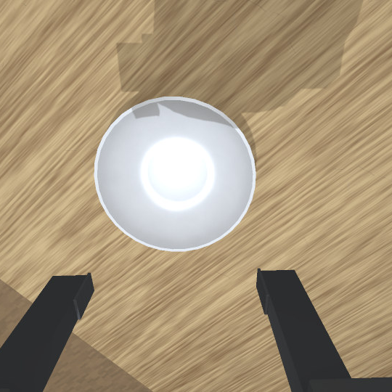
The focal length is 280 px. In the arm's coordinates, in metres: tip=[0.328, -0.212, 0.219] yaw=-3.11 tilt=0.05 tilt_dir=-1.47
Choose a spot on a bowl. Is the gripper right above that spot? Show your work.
Bowl: at (175, 174)
Spot straight below the gripper: (187, 167)
Error right in the image ≈ -0.013 m
Error up in the image ≈ -0.008 m
Image right, in the arm's axes = (cos(yaw), sin(yaw)) = (cos(-3.11), sin(-3.11)) = (-1.000, -0.032)
Image up, in the arm's axes = (-sin(yaw), cos(yaw)) = (0.032, -1.000)
Move = error right · image right + error up · image up = -0.013 · (-1.000, -0.032) + (-0.008) · (0.032, -1.000) = (0.013, 0.008) m
New position = tip + move = (0.328, -0.212) + (0.013, 0.008) = (0.341, -0.204) m
Distance to move = √(0.013² + 0.008²) = 0.015 m
Lined up (within 0.02 m)? 0.015 < 0.02, so yes
